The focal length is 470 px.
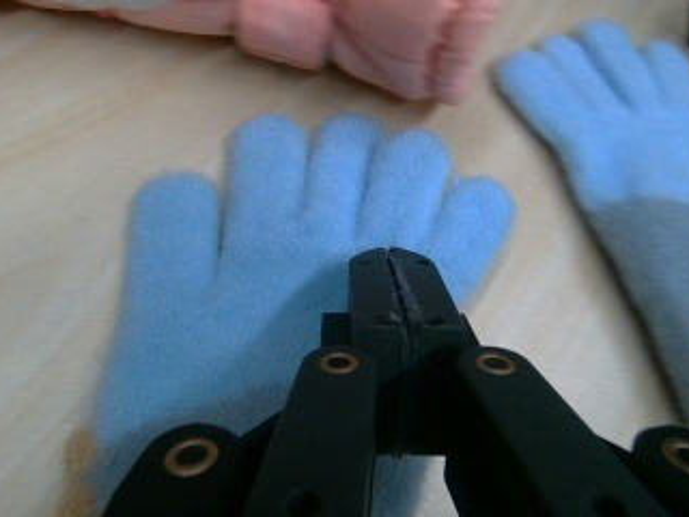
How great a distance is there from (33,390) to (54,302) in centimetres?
1.9

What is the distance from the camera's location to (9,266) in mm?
106

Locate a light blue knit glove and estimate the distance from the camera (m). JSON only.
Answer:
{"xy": [246, 268], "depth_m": 0.115}

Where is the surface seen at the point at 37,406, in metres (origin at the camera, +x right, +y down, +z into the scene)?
(-0.064, 0.031, 0.097)

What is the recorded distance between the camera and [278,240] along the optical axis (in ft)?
0.39

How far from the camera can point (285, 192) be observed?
4.81 inches

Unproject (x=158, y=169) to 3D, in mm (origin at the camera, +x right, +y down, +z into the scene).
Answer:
(-48, -23, 120)

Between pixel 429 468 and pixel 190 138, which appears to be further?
pixel 190 138

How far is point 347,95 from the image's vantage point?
13.8 cm

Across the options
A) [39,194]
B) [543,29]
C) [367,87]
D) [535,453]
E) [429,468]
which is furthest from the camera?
[543,29]

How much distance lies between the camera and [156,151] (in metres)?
0.12

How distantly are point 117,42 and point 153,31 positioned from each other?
0.035 ft

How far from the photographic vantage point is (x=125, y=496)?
0.05 metres

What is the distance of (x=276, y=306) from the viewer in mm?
112

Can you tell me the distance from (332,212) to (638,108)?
0.339 feet

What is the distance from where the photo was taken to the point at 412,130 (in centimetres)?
13.8

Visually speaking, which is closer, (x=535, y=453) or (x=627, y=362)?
(x=535, y=453)

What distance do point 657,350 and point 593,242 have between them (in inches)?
1.34
